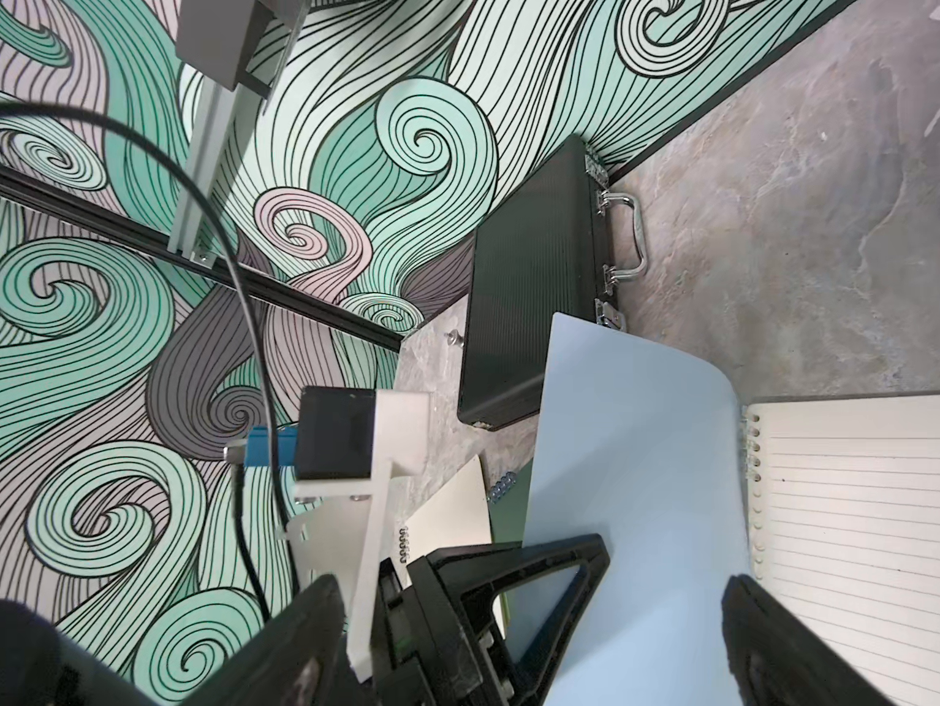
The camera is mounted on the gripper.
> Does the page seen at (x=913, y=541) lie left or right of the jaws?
Right.
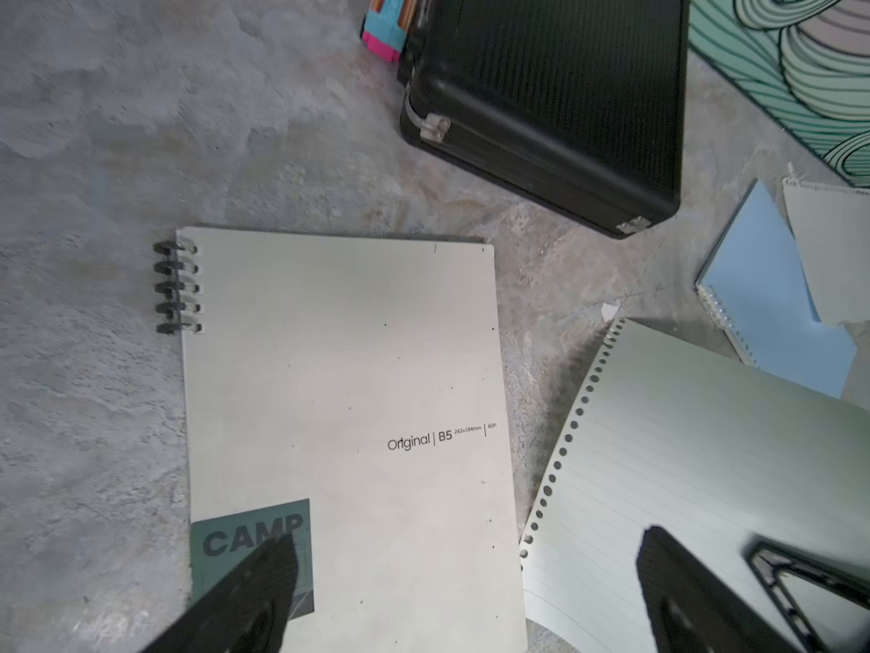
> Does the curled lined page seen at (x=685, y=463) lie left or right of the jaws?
Right.
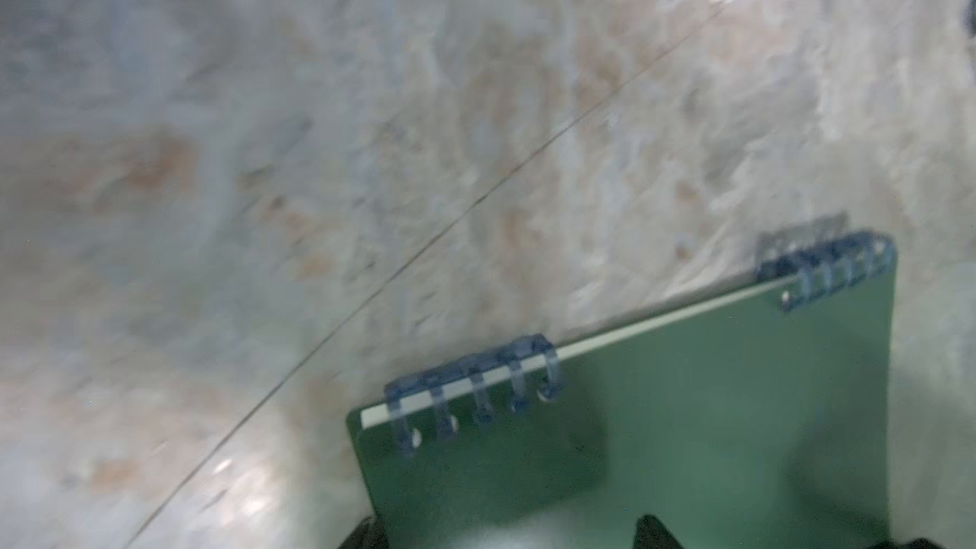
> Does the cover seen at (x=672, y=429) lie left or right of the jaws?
Right.
